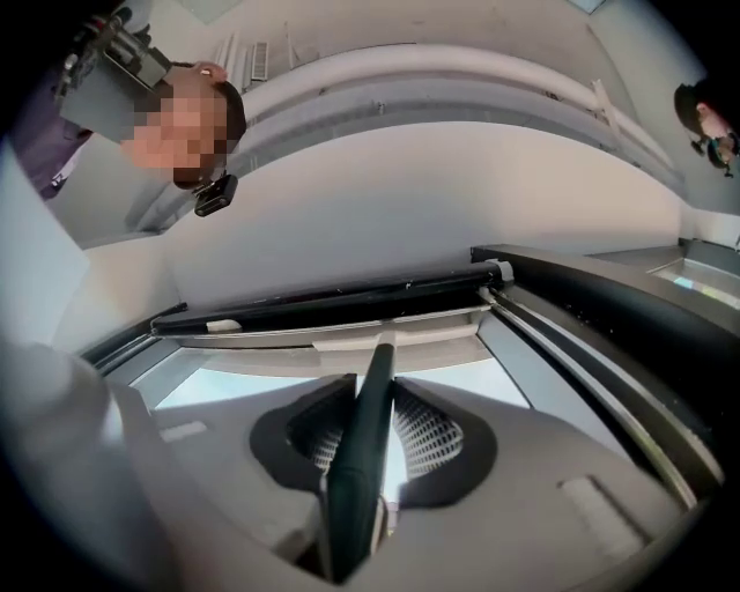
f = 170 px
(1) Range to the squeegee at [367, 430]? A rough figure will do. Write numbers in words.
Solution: Eight centimetres
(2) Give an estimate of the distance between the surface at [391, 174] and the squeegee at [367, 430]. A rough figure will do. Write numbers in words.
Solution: Thirty-five centimetres
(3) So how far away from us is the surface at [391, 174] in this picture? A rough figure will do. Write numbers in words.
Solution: Twenty-eight centimetres
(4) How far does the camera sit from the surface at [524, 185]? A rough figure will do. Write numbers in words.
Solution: Twenty-five centimetres
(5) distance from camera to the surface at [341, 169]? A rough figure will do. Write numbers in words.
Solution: Twenty-eight centimetres
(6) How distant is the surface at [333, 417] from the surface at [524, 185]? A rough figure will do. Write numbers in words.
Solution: Forty-five centimetres
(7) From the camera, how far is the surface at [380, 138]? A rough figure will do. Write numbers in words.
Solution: Twenty-six centimetres
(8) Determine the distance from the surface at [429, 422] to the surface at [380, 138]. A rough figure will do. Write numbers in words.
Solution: Thirty-nine centimetres
